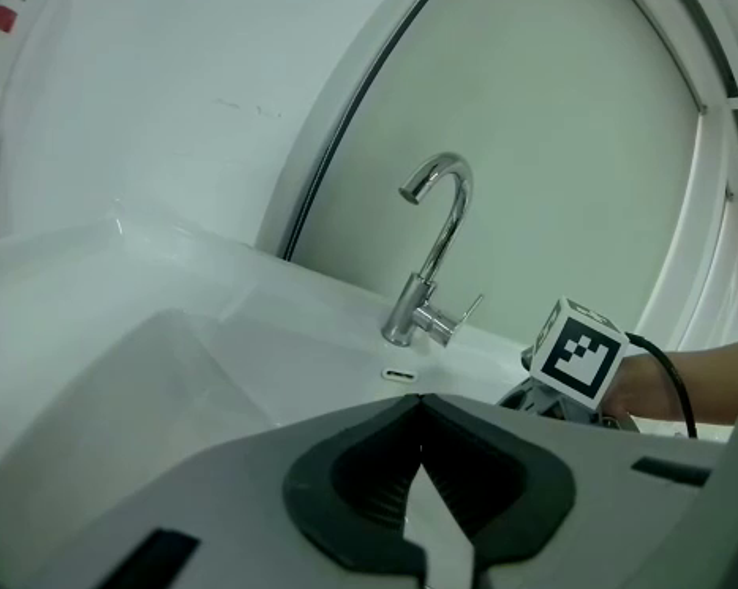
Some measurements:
(1) i need the depth for the point at (293, 261)
Solution: 20.1 inches
(2) What's the range from the camera to the faucet near (436, 256)?
Solution: 12.7 inches
(3) Figure out whether the point at (495, 416) or the point at (282, 168) is nearer the camera.
Solution: the point at (495, 416)
